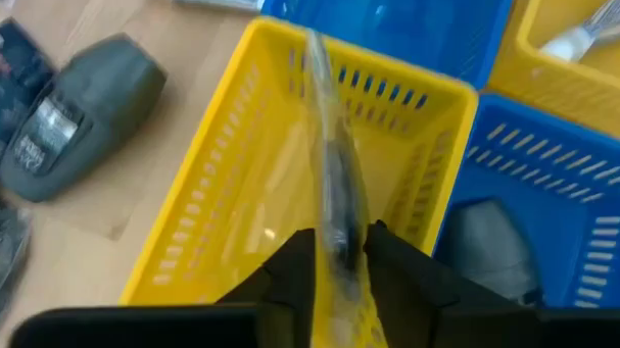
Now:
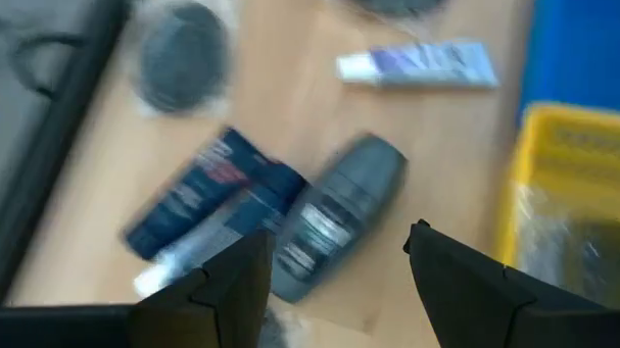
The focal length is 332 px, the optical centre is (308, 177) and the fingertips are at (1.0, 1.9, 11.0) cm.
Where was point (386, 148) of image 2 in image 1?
[138, 55]
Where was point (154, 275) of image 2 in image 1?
out of view
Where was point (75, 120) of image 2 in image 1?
out of view
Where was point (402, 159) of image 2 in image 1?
[157, 69]
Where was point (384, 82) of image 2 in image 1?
out of view
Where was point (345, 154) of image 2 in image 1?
[87, 53]
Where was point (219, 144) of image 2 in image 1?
out of view
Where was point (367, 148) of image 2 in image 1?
[115, 51]
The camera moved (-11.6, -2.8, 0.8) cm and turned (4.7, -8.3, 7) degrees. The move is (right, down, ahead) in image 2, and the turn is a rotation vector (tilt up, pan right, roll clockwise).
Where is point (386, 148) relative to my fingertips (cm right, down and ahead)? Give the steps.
Match in image 1: (138, 55)
Lens distortion: small
With the camera's turn undone = (138, 55) rotated by (-4.7, 8.3, -7) degrees = (187, 108)
Disparity in x = 187 - 386 = -199 px
Pixels from centre = 187 - 308 = -121 px
Depth = (focal length · move right - pixels from centre · move ahead) / disparity = (332 · (-11.6) - (-121) · 0.8) / (-199) = (-3851.2 - (-96.8)) / (-199) = -3754.4 / (-199) = 18.9 cm
Right of the camera = (x - centre x) · depth / focal length = (386 - 308) · 18.9 / 332 = 4.4 cm
Down from the camera = (y - centre y) · depth / focal length = (148 - 177) · 18.9 / 332 = -1.7 cm
From the fingertips = (right, down, depth) - fingertips = (4.4, -1.7, 18.9) - (1.0, 1.9, 11.0) = (3.4, -3.6, 7.9) cm
Between the fingers? no
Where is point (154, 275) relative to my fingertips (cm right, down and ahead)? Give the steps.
Match in image 1: out of view, so can't triangulate
Depth by eye ≈ 20.6 cm
Right of the camera = (x - centre x) · depth / focal length = (154 - 308) · 20.6 / 332 = -9.6 cm
Down from the camera = (y - centre y) · depth / focal length = (275 - 177) · 20.6 / 332 = 6.1 cm
From the fingertips = (right, down, depth) - fingertips = (-9.6, 6.1, 20.6) - (1.0, 1.9, 11.0) = (-10.6, 4.2, 9.6) cm
Between the fingers? no
